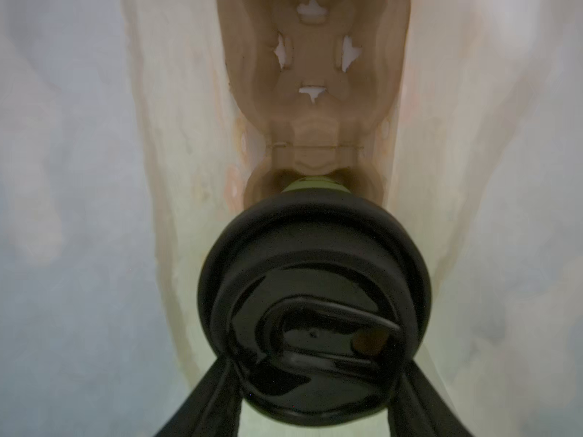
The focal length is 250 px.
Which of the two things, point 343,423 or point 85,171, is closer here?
point 343,423

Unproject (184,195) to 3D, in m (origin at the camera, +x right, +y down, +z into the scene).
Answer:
(-0.096, -0.020, 0.233)

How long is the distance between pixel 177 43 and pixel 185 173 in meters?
0.091

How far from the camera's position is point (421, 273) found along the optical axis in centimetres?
7.7

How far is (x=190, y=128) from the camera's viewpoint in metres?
0.208

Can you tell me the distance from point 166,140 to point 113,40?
0.069 metres

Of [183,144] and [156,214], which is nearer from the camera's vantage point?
[183,144]

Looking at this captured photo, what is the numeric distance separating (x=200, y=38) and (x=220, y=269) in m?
0.174

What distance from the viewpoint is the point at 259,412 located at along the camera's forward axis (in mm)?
66

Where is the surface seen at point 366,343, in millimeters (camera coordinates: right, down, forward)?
(26, 39, 82)

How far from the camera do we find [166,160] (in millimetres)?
220

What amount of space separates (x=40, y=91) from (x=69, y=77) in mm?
26

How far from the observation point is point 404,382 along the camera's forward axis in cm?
7.3

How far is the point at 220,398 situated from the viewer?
0.240 ft

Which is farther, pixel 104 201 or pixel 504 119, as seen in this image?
pixel 104 201

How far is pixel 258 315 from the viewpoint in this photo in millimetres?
80

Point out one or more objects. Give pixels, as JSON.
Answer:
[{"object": "takeout coffee", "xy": [314, 302]}]

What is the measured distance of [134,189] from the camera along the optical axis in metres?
0.233
